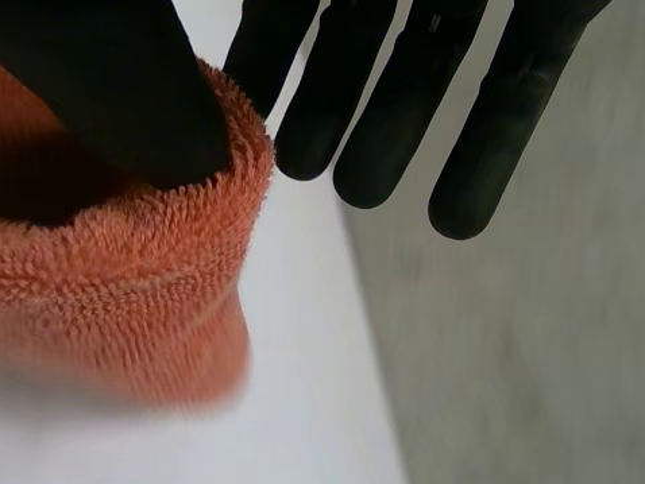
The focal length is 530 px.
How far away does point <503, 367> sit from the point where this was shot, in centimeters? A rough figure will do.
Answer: About 64 centimeters.
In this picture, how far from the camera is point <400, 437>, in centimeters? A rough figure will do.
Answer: About 62 centimeters.
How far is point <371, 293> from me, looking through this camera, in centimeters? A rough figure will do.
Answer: About 65 centimeters.
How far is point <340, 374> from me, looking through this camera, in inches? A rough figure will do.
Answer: About 19 inches.
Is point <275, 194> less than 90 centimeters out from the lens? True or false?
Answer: True.
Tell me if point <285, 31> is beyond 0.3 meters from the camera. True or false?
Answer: False.
